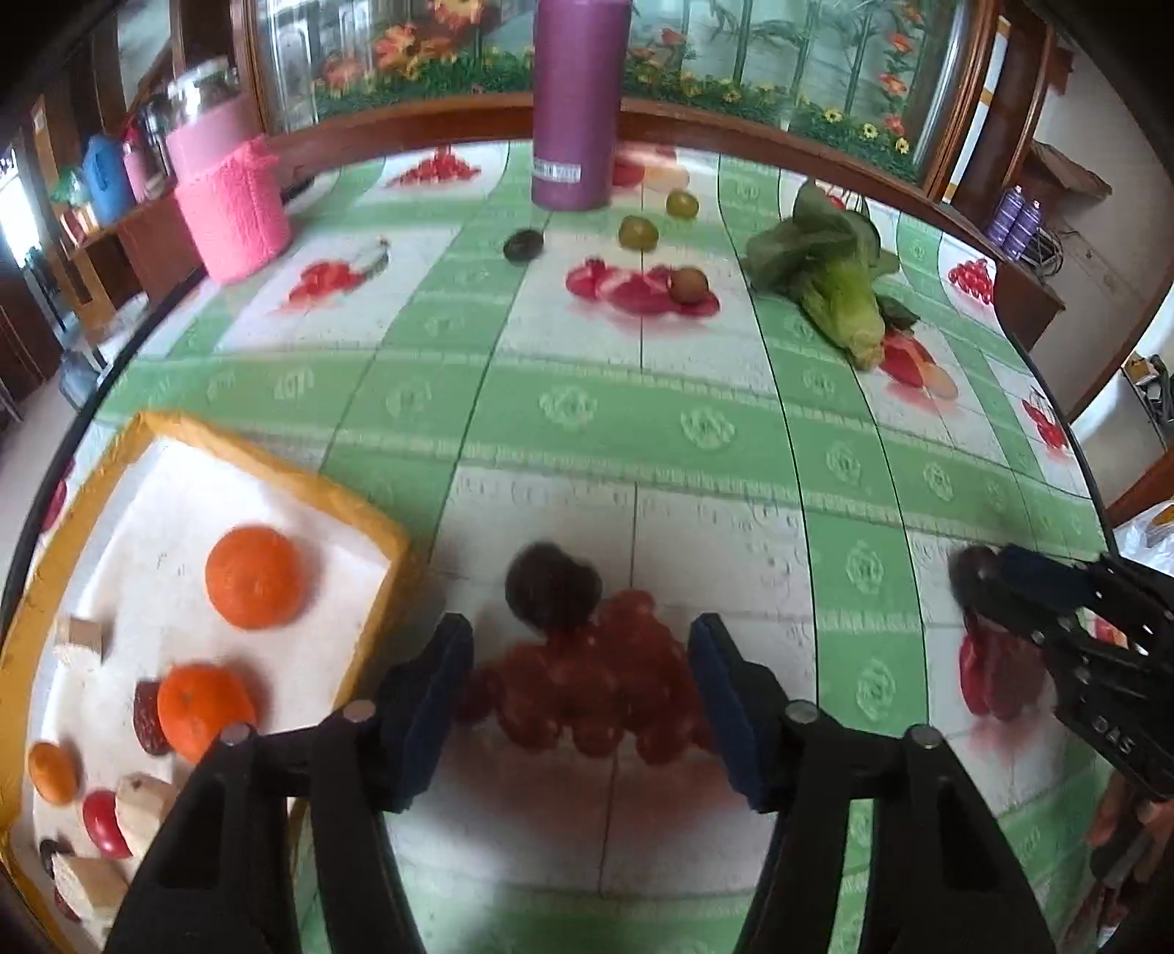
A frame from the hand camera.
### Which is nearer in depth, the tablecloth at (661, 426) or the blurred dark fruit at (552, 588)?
blurred dark fruit

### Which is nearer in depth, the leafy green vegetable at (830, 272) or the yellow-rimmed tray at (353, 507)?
yellow-rimmed tray

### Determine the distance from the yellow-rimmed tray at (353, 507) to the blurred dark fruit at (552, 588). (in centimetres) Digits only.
5.8

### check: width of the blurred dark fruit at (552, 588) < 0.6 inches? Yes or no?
no

